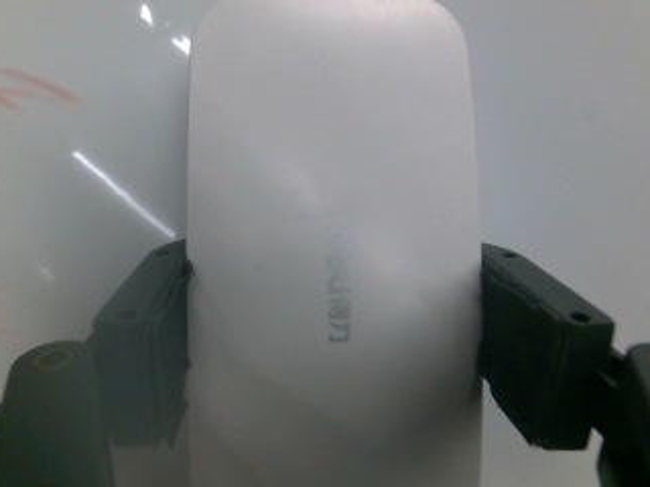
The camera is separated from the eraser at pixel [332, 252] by 8 cm.
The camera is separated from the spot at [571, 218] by 13 cm.
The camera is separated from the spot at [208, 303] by 8 cm.
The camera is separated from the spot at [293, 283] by 8 cm.
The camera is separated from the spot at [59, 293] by 11 cm.
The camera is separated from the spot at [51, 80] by 12 cm.
